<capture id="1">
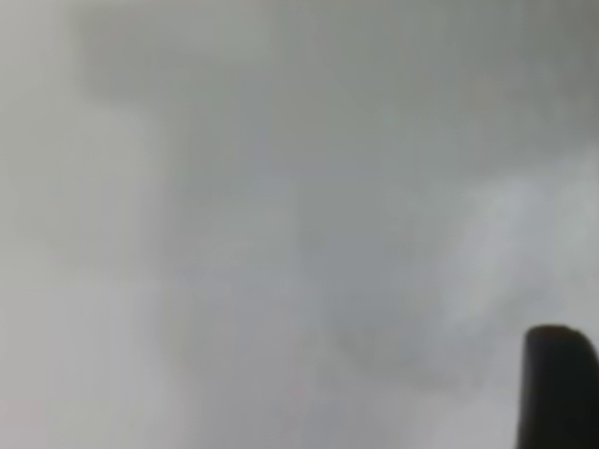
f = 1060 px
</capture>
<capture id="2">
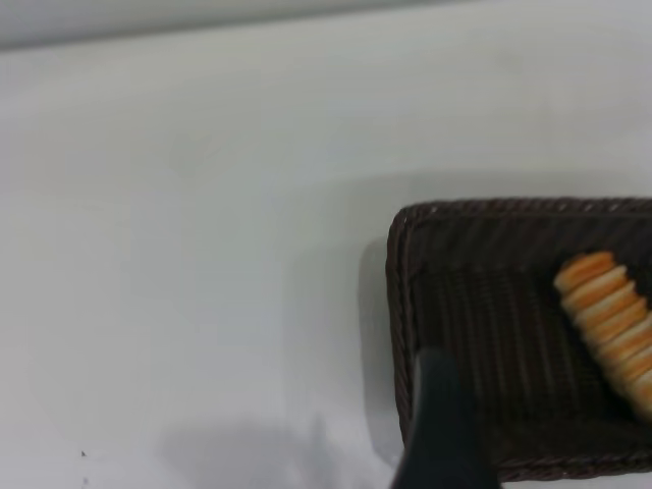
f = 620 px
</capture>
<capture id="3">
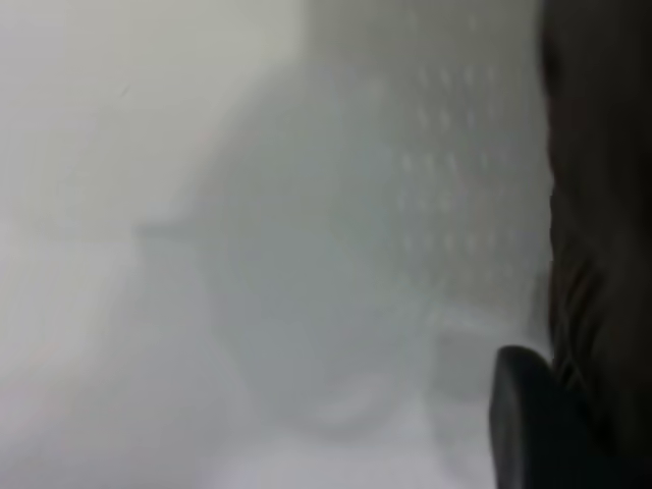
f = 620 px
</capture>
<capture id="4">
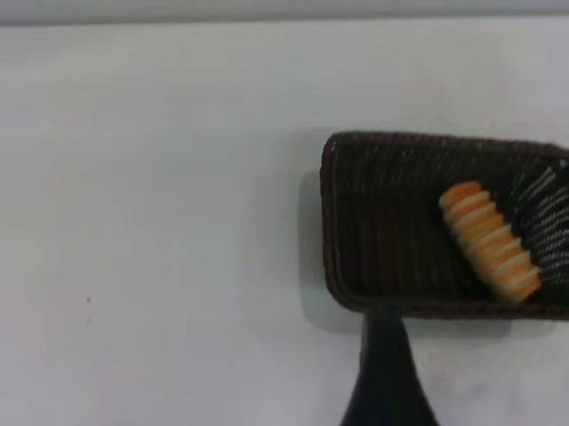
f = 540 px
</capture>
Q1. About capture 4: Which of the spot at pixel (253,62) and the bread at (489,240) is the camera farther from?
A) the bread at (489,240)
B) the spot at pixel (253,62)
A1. B) the spot at pixel (253,62)

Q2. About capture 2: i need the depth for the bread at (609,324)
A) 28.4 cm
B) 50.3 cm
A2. B) 50.3 cm

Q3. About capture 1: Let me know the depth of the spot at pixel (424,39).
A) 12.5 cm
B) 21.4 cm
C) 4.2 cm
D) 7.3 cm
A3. B) 21.4 cm

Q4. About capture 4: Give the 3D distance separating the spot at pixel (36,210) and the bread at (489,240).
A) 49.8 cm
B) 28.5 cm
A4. A) 49.8 cm

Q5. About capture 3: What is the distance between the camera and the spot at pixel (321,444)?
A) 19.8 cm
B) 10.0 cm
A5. A) 19.8 cm

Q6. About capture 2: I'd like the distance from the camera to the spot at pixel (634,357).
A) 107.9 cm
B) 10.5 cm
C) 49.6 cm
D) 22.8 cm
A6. C) 49.6 cm

